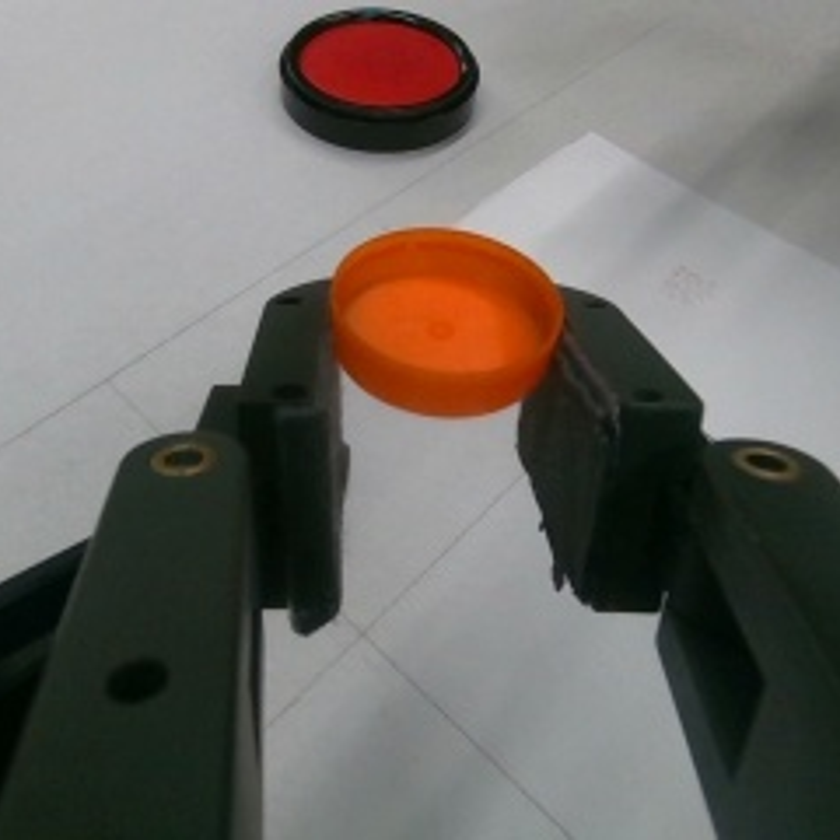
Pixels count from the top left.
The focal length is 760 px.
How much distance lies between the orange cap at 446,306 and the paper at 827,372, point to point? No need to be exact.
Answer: 143 millimeters
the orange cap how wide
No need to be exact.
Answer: 32 millimeters
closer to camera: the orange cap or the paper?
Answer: The orange cap
